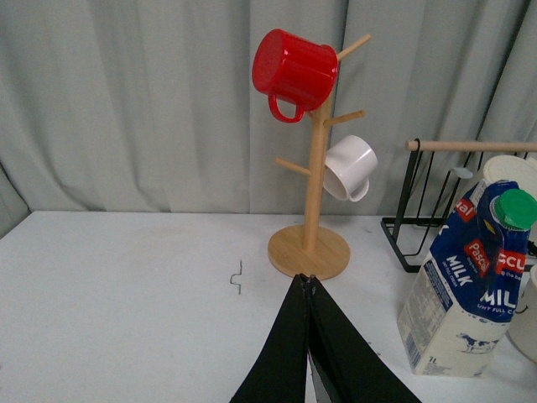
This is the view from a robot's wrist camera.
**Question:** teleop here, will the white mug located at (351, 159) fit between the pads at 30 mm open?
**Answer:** No

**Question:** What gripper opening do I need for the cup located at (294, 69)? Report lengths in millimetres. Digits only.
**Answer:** 88

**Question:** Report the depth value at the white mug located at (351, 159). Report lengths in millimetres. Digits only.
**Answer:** 444

